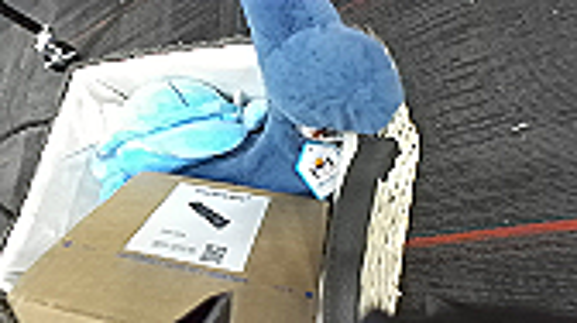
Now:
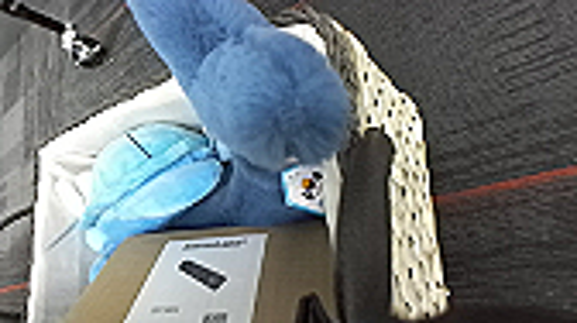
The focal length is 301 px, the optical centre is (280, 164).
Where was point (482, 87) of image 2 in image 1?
[426, 141]
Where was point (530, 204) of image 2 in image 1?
[461, 262]
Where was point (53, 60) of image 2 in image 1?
[25, 59]
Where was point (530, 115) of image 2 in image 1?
[466, 172]
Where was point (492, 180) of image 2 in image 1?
[428, 233]
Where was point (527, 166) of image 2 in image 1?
[461, 223]
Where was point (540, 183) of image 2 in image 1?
[472, 241]
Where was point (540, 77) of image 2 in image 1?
[476, 138]
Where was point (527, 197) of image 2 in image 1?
[458, 254]
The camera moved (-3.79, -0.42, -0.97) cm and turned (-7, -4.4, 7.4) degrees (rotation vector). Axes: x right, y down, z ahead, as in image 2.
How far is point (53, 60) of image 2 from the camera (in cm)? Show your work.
Match in image 1: (25, 59)
Lens distortion: small
Without the rotation = (25, 59) rotated by (7, 4.4, -7.4) degrees = (39, 56)
Shift in x = 39 - 53 = -14 px
Pixels from centre = 39 - 280 = -241 px
Depth = (focal length * move right - pixels from centre * move ahead) / shift = (301 * (-3.79) - (-241) * (-0.97)) / (-14) = (-1140.79 - 233.77) / (-14) = -1374.56 / (-14) = 98.2 cm
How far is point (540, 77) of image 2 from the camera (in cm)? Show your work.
Match in image 1: (476, 138)
Lens distortion: small
Without the rotation = (476, 138) rotated by (7, 4.4, -7.4) degrees = (508, 69)
Shift in x = 508 - 540 = -32 px
Pixels from centre = 508 - 280 = 228 px
Depth = (focal length * move right - pixels from centre * move ahead) / shift = (301 * (-3.79) - 228 * (-0.97)) / (-32) = (-1140.79 - (-221.16)) / (-32) = -919.63 / (-32) = 28.7 cm
